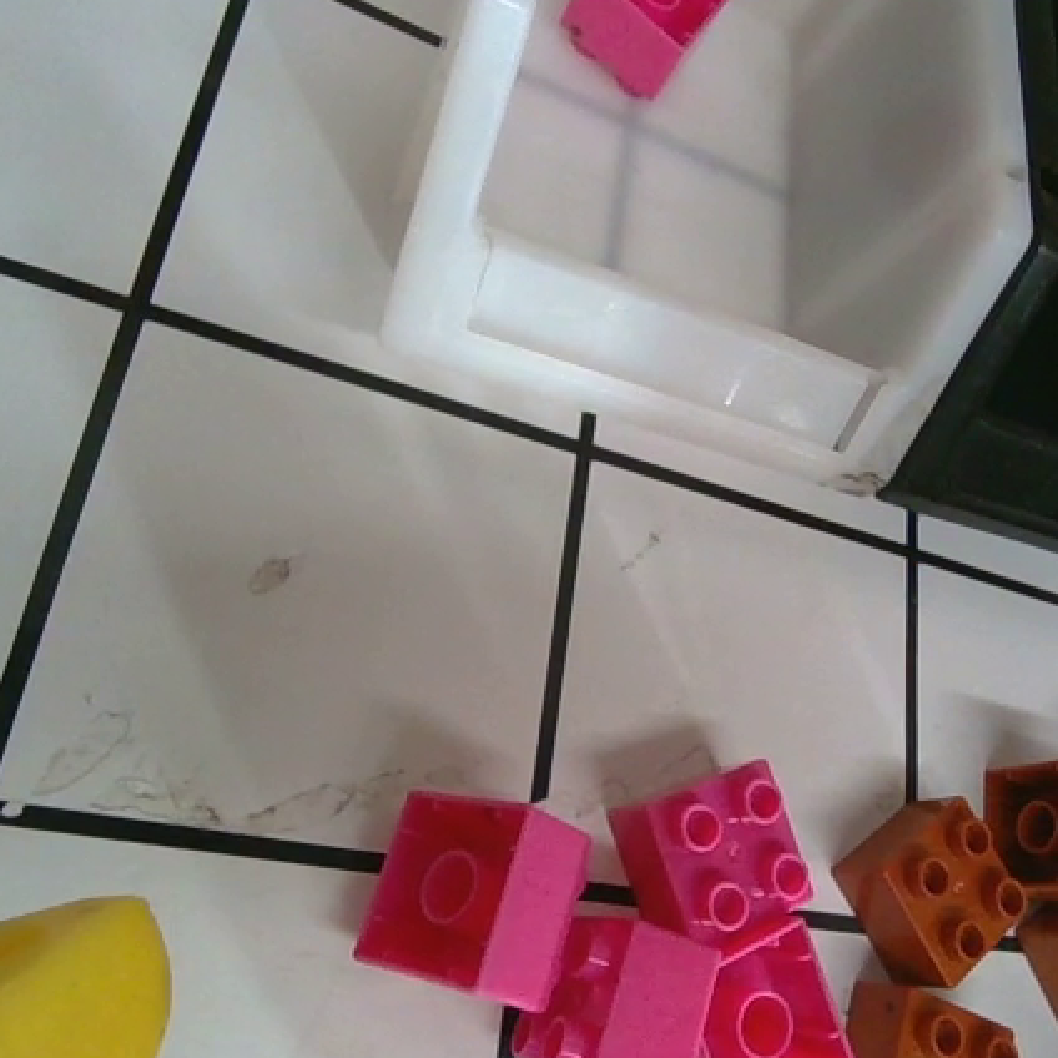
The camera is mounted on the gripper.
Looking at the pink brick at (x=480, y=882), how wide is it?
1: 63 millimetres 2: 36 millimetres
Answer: 2
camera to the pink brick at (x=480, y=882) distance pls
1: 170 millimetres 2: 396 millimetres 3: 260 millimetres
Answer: 1
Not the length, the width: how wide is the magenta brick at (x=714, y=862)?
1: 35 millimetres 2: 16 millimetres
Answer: 1
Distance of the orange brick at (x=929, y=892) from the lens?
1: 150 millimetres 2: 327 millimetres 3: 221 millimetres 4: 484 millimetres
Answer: 3
